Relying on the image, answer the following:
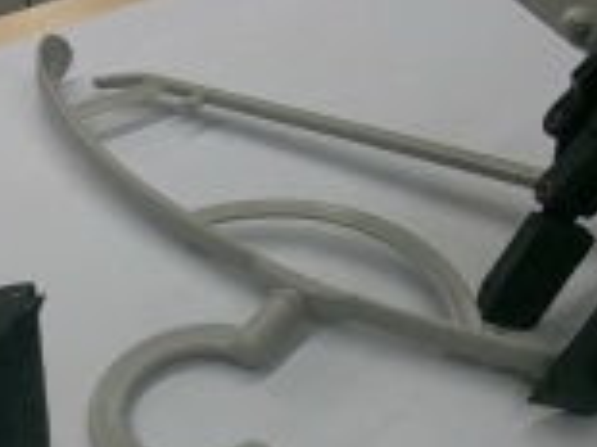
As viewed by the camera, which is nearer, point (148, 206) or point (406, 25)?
point (148, 206)

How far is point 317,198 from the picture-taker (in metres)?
0.347

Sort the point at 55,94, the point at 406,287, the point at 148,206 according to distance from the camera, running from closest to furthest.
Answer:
the point at 406,287
the point at 148,206
the point at 55,94

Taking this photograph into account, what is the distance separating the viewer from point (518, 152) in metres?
0.376

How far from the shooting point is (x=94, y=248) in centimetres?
32.0

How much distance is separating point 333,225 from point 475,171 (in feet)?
0.201

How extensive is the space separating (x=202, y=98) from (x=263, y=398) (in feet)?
0.601

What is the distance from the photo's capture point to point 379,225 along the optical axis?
1.011 ft

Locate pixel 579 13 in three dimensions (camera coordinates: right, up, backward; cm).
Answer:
(6.2, 4.6, -18.9)

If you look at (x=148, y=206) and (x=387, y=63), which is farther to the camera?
(x=387, y=63)

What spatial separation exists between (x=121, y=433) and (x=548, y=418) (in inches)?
5.00

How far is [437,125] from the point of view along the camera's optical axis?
1.308 ft

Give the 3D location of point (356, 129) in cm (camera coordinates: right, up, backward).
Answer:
(2.5, 4.0, -36.4)

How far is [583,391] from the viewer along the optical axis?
0.768ft

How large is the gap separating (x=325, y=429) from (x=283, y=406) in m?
0.016

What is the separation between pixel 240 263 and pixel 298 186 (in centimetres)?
6.7

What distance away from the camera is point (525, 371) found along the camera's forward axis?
257 millimetres

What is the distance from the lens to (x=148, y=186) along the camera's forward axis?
1.094ft

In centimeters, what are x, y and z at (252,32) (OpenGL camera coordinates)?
(-2.7, 11.0, -49.2)

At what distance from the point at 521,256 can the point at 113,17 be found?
0.344 m

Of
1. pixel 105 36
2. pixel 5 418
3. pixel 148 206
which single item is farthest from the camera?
pixel 105 36

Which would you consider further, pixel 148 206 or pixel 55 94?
pixel 55 94

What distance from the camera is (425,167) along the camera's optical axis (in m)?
0.367
